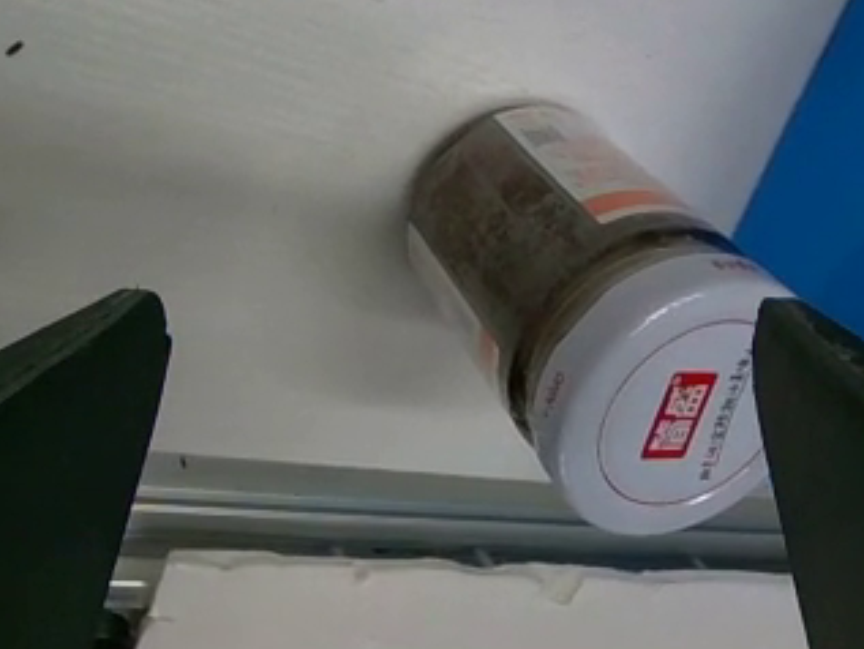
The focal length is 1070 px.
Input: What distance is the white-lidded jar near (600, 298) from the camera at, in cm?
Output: 20.2 cm.
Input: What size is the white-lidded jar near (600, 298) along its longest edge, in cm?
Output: 10.5 cm.
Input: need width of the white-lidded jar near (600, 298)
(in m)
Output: 0.054 m.
